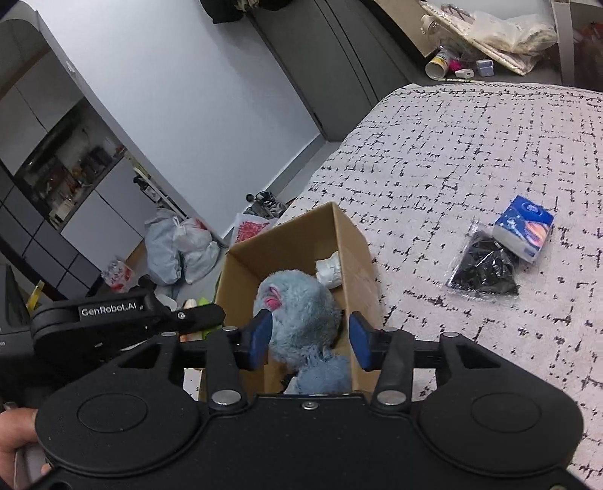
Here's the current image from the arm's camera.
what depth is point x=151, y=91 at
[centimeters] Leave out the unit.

98.2

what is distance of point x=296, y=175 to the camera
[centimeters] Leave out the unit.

160.8

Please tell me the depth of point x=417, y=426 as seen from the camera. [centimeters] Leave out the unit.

4.7

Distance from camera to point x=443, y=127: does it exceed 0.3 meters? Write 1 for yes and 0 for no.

1

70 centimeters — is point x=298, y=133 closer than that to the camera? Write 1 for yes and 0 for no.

0

